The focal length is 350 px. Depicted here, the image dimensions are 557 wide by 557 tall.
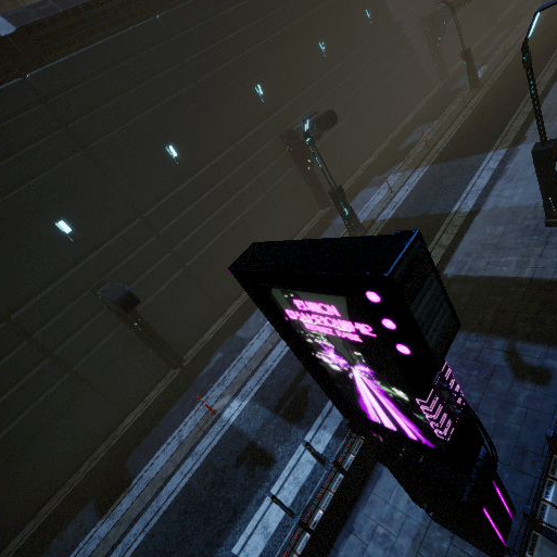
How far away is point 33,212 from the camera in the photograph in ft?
41.2

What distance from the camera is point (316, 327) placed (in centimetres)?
403

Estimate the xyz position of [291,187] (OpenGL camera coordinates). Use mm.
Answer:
(738, 5152, -19417)

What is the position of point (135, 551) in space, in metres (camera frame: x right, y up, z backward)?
(-3.80, -7.22, -9.46)

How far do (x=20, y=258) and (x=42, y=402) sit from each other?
17.2ft

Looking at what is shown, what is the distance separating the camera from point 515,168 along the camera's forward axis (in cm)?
1328

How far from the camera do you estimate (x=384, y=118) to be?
24.5 metres

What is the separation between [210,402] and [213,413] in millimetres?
676

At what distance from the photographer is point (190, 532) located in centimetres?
897

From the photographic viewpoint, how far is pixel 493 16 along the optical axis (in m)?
32.6

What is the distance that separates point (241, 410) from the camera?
11322 millimetres

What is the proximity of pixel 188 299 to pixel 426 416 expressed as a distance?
13918 millimetres

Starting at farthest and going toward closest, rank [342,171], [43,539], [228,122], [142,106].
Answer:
[342,171] → [228,122] → [142,106] → [43,539]

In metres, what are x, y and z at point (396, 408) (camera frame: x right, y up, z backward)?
(1.44, -1.58, -4.24)

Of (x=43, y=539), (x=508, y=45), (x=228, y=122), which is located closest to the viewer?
(x=43, y=539)

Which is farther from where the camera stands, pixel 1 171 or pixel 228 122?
pixel 228 122

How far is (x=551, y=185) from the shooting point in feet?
30.5

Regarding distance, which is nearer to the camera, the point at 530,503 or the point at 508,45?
the point at 530,503

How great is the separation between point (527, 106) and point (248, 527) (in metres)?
20.9

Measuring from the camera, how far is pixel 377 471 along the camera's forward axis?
7.58 meters

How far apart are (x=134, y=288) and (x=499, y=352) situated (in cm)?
1301

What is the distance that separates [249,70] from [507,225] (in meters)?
14.0

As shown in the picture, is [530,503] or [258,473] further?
[258,473]
